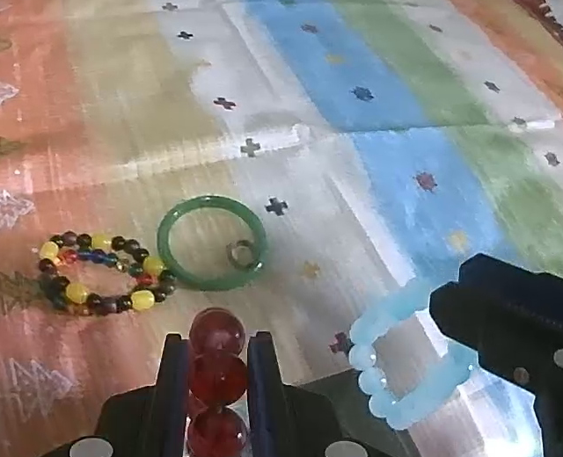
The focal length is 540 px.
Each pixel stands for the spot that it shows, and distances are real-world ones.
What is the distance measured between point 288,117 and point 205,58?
10.5cm

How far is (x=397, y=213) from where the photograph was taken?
0.42 metres

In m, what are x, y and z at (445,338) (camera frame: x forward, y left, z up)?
(0.161, -0.051, -0.034)

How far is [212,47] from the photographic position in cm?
50.2

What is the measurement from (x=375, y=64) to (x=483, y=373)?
344 mm

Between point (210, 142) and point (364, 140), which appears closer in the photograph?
point (210, 142)

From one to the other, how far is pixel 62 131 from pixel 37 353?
0.622 feet

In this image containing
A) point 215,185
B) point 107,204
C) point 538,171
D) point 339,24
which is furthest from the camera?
point 339,24

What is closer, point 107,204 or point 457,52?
point 107,204

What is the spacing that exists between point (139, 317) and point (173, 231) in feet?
0.23

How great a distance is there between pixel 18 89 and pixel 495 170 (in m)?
0.44

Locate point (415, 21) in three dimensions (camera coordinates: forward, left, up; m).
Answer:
(0.644, -0.177, 0.262)

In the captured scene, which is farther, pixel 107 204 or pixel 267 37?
pixel 267 37

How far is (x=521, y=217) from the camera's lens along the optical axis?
462 mm

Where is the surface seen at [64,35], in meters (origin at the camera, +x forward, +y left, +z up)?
(0.468, 0.206, 0.187)

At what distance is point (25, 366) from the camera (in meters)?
0.28

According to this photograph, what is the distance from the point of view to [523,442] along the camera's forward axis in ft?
1.02

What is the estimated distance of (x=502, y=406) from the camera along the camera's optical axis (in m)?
0.33

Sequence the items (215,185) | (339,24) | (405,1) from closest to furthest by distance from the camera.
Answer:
1. (215,185)
2. (339,24)
3. (405,1)

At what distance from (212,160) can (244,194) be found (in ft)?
0.13

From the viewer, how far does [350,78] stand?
1.714 ft

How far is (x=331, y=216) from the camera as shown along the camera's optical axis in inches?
15.81

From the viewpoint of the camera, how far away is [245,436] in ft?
0.39
